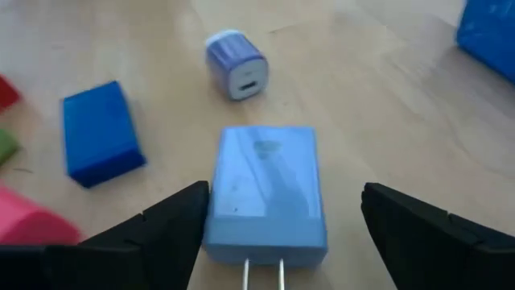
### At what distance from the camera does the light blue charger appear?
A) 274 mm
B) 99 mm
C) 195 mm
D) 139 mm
B) 99 mm

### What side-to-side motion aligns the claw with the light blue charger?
Left 7 mm

